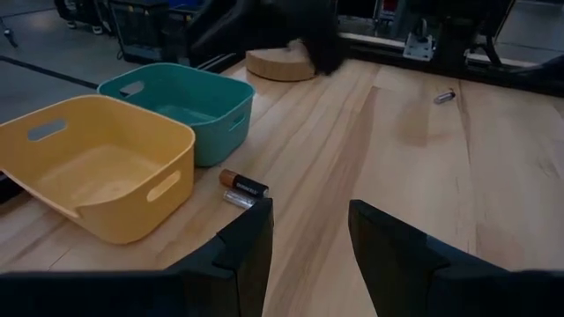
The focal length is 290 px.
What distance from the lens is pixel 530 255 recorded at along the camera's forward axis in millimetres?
233

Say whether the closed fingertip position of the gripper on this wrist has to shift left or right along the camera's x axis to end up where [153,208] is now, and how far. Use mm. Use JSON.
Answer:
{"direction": "left", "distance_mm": 111}

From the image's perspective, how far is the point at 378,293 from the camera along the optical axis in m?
0.08

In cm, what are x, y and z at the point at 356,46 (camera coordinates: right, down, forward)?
(15.1, -24.0, 59.2)

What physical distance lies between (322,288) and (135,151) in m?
0.23

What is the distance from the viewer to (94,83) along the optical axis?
2.34 metres

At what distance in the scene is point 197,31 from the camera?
0.25 meters

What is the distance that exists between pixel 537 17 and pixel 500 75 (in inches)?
163.01

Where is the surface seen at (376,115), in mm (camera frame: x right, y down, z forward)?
(132, -65, 405)

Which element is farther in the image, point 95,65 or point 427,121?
point 95,65

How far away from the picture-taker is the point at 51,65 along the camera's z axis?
8.485ft

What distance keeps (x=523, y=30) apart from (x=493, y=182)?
14.351 feet

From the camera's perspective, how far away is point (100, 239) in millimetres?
227

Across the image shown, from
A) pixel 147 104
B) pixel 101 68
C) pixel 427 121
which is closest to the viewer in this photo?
pixel 147 104

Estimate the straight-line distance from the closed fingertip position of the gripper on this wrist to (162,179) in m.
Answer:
0.14

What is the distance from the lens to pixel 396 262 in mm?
71

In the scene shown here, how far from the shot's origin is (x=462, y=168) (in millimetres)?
319

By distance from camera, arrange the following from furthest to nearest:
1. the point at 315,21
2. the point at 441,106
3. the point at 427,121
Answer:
the point at 441,106
the point at 427,121
the point at 315,21

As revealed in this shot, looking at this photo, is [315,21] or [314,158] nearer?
[315,21]

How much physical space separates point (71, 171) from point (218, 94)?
0.17m

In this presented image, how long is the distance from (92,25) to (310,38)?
4116mm

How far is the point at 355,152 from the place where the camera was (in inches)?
13.18

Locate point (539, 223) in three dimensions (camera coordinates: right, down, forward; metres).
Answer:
(0.237, 0.057, 0.261)

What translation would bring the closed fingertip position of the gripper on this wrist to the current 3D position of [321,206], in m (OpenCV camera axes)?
(0.025, 0.023, 0.157)

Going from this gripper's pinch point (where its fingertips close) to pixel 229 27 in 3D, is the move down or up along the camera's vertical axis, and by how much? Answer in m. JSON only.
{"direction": "up", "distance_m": 0.122}

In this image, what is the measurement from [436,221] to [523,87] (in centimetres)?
40.8
